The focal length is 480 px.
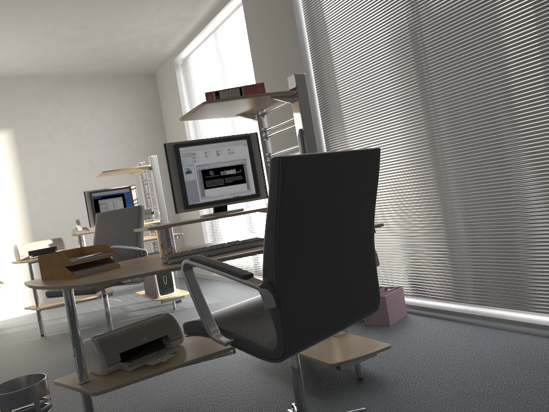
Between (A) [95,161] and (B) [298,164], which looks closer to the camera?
(B) [298,164]

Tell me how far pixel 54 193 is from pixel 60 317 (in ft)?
5.67

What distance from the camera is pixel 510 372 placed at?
210 cm

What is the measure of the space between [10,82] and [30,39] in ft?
4.18

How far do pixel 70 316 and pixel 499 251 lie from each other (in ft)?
7.39

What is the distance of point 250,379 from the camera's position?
253cm

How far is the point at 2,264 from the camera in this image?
5.83 metres

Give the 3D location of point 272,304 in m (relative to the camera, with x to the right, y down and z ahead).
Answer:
(-0.01, 0.28, 1.35)

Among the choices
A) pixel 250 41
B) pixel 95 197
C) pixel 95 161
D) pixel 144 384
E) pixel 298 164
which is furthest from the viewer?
pixel 95 161

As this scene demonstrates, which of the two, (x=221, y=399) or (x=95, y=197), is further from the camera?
(x=95, y=197)

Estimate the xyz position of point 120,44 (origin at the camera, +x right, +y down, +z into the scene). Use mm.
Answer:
(-1810, -1892, 5584)

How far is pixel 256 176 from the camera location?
2.63m

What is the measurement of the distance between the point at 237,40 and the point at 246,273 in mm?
3999

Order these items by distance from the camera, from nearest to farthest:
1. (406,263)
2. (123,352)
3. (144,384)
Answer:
(123,352) < (144,384) < (406,263)

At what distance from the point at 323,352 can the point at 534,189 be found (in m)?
1.37

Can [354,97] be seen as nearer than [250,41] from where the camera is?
Yes

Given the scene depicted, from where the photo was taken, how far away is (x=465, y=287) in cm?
292

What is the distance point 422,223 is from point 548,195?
0.86 meters

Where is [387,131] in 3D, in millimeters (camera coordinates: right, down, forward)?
(782, -515, 3277)

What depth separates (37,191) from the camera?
6.08m

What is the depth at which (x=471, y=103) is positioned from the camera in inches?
106

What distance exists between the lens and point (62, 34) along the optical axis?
16.5ft

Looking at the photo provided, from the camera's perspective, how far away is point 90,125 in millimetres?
6457
